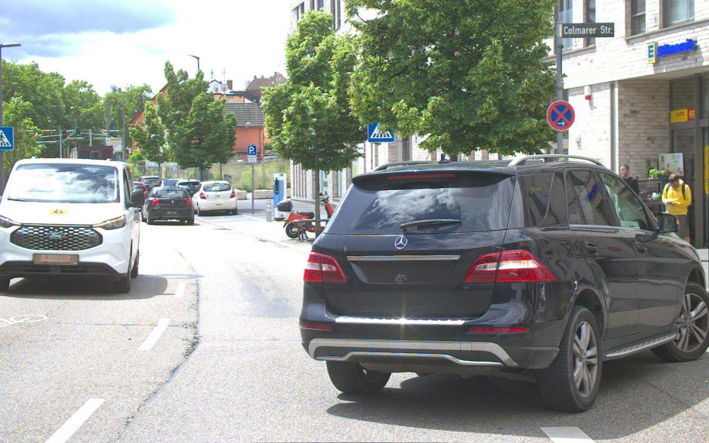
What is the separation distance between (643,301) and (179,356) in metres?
4.52

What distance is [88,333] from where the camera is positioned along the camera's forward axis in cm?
1339

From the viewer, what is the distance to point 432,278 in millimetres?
8146

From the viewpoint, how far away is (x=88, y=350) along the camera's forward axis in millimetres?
12012

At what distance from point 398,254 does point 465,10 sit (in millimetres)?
10284

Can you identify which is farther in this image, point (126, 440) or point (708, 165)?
point (708, 165)

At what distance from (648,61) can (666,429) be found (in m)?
19.8

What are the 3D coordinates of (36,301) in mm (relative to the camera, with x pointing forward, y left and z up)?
(16693, 4160, -1109)

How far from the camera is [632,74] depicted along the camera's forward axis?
27804 millimetres

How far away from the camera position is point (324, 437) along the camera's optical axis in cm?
798

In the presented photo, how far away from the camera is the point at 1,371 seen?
415 inches

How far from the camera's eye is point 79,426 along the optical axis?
8260mm

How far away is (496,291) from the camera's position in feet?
26.1

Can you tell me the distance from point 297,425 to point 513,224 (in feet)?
6.34

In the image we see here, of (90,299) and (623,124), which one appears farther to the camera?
(623,124)

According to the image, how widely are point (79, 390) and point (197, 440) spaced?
2.13 m

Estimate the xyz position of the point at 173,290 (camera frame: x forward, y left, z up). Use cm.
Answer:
(1890, 266, -109)

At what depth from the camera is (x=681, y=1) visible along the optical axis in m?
26.0

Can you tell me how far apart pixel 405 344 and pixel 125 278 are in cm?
1026

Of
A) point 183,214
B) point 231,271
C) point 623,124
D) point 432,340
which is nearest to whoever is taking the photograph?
point 432,340

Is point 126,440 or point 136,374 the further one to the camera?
point 136,374

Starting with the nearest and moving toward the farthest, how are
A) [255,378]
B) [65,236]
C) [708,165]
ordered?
1. [255,378]
2. [65,236]
3. [708,165]

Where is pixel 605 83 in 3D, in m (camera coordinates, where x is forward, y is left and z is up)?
(29.25, -5.85, 3.06)
